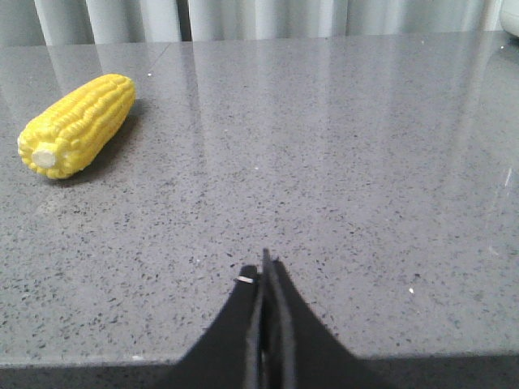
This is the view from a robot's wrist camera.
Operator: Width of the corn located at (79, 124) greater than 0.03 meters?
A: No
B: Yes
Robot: B
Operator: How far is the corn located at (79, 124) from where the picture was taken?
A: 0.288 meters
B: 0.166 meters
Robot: A
